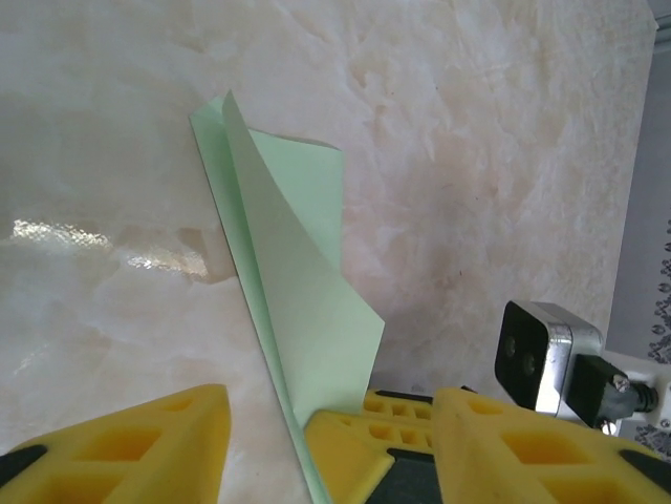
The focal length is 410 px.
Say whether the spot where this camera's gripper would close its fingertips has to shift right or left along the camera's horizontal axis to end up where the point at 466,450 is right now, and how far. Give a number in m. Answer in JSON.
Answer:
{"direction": "right", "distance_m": 0.024}

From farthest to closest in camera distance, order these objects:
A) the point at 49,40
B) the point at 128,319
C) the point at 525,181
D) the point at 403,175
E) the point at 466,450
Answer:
the point at 525,181 > the point at 403,175 > the point at 128,319 > the point at 49,40 > the point at 466,450

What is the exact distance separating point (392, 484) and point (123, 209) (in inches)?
5.26

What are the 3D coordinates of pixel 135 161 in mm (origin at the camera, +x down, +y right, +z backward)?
(-32, -65, -138)

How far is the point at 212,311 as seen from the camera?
16.2 cm

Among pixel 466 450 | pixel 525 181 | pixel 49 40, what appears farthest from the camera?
pixel 525 181

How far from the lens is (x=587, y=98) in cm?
41.6

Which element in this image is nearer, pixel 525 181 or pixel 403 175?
pixel 403 175

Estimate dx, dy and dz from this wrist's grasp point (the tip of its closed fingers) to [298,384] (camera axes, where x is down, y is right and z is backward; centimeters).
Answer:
(1.9, -1.3, -7.7)

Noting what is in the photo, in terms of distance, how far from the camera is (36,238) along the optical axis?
0.121 metres

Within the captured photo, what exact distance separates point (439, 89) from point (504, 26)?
98mm

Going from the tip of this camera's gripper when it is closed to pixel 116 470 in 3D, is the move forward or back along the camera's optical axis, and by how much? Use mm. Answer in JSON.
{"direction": "back", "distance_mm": 35}

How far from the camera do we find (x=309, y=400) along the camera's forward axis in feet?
0.562

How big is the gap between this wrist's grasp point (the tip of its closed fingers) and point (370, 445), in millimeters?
65

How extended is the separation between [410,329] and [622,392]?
12.1 cm

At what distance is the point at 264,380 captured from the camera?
183mm

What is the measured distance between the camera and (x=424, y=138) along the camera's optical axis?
242mm

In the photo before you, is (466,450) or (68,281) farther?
(68,281)

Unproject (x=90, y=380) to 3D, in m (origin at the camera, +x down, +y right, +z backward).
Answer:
(0.041, -0.079, -0.135)

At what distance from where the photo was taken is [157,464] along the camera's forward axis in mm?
60

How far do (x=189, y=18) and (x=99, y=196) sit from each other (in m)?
0.071

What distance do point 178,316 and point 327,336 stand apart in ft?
0.188

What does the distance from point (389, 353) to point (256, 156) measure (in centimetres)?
14.1

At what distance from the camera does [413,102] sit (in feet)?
0.760

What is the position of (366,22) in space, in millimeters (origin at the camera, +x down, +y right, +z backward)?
(-114, 19, -201)

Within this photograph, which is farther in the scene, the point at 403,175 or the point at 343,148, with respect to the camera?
the point at 403,175

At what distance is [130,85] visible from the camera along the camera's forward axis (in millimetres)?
134
